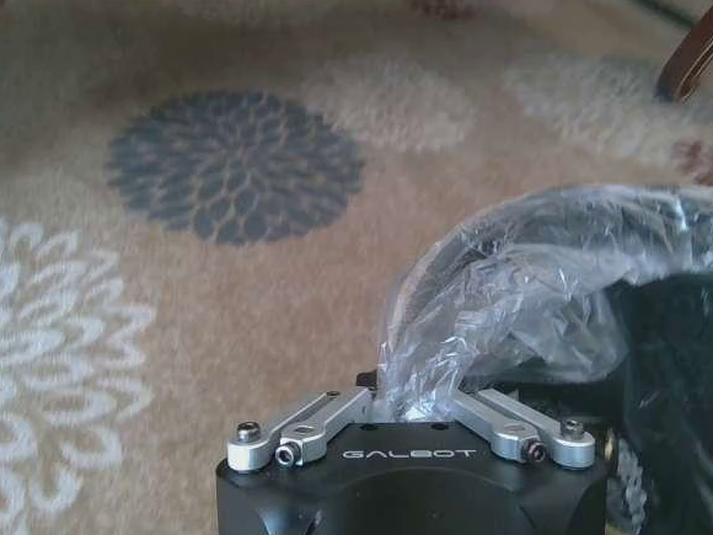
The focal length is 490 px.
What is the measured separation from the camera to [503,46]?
3.921 feet

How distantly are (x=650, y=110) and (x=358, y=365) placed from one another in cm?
99.4

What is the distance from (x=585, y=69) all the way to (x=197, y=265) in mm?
1084

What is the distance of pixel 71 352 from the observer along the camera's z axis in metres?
0.492

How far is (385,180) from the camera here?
759 mm

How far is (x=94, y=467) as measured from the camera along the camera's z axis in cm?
42.4

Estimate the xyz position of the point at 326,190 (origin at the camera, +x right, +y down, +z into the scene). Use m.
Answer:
(-0.044, -0.115, 0.721)

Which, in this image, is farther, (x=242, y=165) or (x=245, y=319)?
(x=242, y=165)

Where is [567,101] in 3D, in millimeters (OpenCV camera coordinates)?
(462, -364, 1050)

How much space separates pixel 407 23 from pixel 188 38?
53.2 cm

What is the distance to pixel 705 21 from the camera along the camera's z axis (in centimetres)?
101.5

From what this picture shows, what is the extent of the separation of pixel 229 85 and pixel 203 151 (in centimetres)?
20.2

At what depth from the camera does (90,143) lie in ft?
2.319

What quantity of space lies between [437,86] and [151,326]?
2.450 ft

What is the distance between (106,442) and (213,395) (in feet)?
0.327

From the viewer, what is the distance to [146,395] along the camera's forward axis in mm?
475

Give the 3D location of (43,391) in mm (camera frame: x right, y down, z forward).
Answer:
(-295, 117, 461)

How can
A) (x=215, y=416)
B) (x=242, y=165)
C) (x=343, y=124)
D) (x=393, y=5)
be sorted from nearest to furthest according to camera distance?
(x=215, y=416), (x=242, y=165), (x=343, y=124), (x=393, y=5)

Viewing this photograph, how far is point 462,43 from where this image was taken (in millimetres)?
1165

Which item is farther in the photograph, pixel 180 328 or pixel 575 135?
pixel 575 135

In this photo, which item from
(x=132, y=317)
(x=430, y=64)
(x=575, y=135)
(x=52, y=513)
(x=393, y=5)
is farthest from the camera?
(x=393, y=5)

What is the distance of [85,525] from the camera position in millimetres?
395

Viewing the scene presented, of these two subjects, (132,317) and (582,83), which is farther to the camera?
(582,83)
